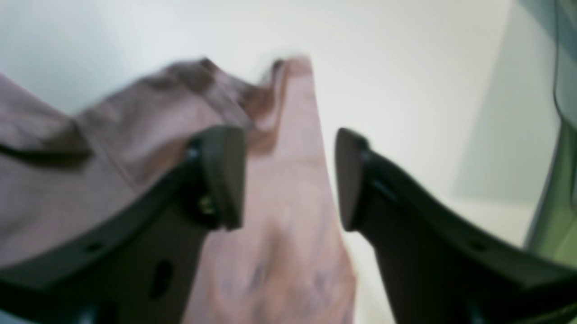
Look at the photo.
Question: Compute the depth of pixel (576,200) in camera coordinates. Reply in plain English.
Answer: Approximately 0.272 m.

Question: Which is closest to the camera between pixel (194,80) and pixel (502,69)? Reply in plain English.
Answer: It looks like pixel (194,80) is nearer.

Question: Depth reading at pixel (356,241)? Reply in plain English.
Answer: Estimated at 0.204 m.

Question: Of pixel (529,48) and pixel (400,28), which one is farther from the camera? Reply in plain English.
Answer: The more distant is pixel (529,48).

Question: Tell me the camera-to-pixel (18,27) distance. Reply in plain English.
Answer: About 0.160 m.

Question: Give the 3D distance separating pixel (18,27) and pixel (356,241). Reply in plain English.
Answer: Roughly 0.286 m.

